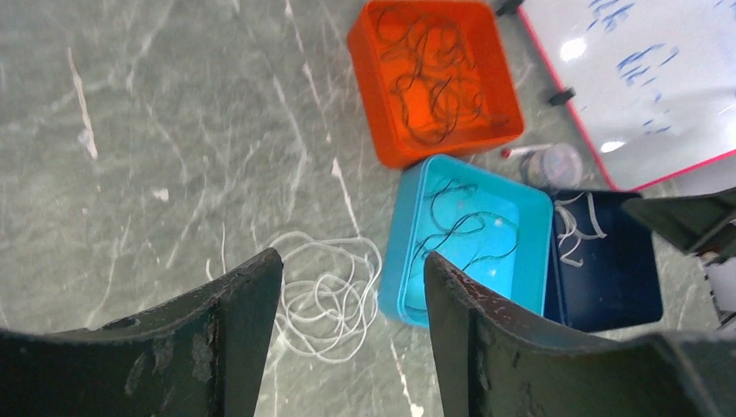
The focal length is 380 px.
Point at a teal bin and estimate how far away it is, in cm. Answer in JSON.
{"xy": [471, 215], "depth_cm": 48.2}
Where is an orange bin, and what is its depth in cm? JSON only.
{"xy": [440, 100], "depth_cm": 49.0}
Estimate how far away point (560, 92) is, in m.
0.542
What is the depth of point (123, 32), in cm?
36.5
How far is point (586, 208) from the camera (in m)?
0.563
